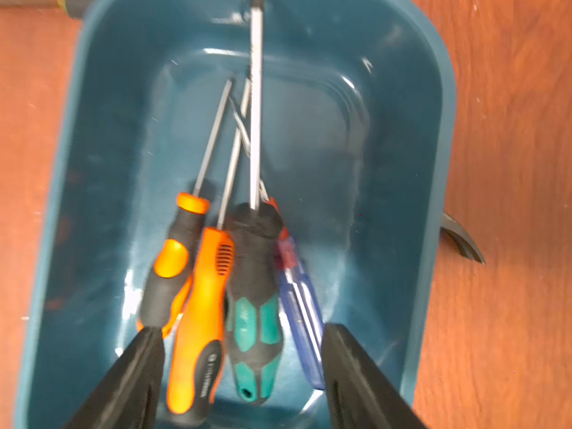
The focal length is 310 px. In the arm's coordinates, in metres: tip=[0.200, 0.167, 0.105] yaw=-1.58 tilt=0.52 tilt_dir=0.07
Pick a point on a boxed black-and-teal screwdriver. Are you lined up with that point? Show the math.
Boxed black-and-teal screwdriver: at (253, 310)
Where the gripper would land: (256, 283)
Offset right in the picture ~ -0.002 m
Offset up in the picture ~ -0.012 m
Picture right, in the arm's axes = (cos(yaw), sin(yaw)) = (cos(-1.58), sin(-1.58)) = (-0.009, -1.000)
Picture up, in the arm's axes = (-sin(yaw), cos(yaw)) = (1.000, -0.009)
Move = offset right * picture right + offset up * picture up = -0.002 * (-0.009, -1.000) + (-0.012) * (1.000, -0.009) = (-0.012, 0.002) m
New position = tip + move = (0.200, 0.167) + (-0.012, 0.002) = (0.188, 0.169) m
Length of the move = sqrt((-0.012)**2 + 0.002**2) = 0.012 m
Lined up (within 0.02 m)? 0.012 < 0.02, so yes
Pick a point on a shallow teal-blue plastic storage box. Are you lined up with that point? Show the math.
Shallow teal-blue plastic storage box: at (433, 90)
Where the gripper would land: (256, 283)
Offset right in the picture ~ 0.075 m
Offset up in the picture ~ 0.086 m
Picture right, in the arm's axes = (cos(yaw), sin(yaw)) = (cos(-1.58), sin(-1.58)) = (-0.009, -1.000)
Picture up, in the arm's axes = (-sin(yaw), cos(yaw)) = (1.000, -0.009)
Move = offset right * picture right + offset up * picture up = 0.075 * (-0.009, -1.000) + 0.086 * (1.000, -0.009) = (0.085, -0.076) m
New position = tip + move = (0.200, 0.167) + (0.085, -0.076) = (0.285, 0.091) m
Length of the move = sqrt(0.085**2 + (-0.076)**2) = 0.114 m
Lined up (within 0.02 m)? 0.114 >= 0.02, so no
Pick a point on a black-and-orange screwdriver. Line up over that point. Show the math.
Black-and-orange screwdriver: at (170, 270)
Where the gripper would land: (256, 283)
Offset right in the picture ~ -0.048 m
Offset up in the picture ~ 0.004 m
Picture right, in the arm's axes = (cos(yaw), sin(yaw)) = (cos(-1.58), sin(-1.58)) = (-0.009, -1.000)
Picture up, in the arm's axes = (-sin(yaw), cos(yaw)) = (1.000, -0.009)
Move = offset right * picture right + offset up * picture up = -0.048 * (-0.009, -1.000) + 0.004 * (1.000, -0.009) = (0.004, 0.048) m
New position = tip + move = (0.200, 0.167) + (0.004, 0.048) = (0.204, 0.215) m
Length of the move = sqrt(0.004**2 + 0.048**2) = 0.048 m
Lined up already (within 0.02 m)? 0.048 >= 0.02, so no
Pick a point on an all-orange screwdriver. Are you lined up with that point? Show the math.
All-orange screwdriver: at (201, 328)
Where the gripper would land: (256, 283)
Offset right in the picture ~ -0.028 m
Offset up in the picture ~ -0.020 m
Picture right, in the arm's axes = (cos(yaw), sin(yaw)) = (cos(-1.58), sin(-1.58)) = (-0.009, -1.000)
Picture up, in the arm's axes = (-sin(yaw), cos(yaw)) = (1.000, -0.009)
Move = offset right * picture right + offset up * picture up = -0.028 * (-0.009, -1.000) + (-0.020) * (1.000, -0.009) = (-0.020, 0.028) m
New position = tip + move = (0.200, 0.167) + (-0.020, 0.028) = (0.180, 0.195) m
Length of the move = sqrt((-0.020)**2 + 0.028**2) = 0.034 m
Lined up (within 0.02 m)? 0.034 >= 0.02, so no
